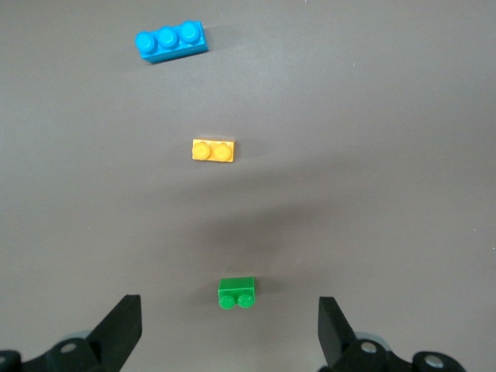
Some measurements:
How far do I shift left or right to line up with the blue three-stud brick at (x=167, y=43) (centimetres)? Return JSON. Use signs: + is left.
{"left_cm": 10.4}
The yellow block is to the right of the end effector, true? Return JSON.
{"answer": false}
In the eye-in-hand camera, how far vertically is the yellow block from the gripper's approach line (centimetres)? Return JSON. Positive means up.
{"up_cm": 9.5}
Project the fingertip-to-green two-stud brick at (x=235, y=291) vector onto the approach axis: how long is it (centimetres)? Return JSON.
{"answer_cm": 34.0}
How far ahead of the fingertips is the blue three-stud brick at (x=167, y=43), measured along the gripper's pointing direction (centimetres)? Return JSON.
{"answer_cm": 26.8}
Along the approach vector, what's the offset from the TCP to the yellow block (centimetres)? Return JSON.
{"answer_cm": 30.6}
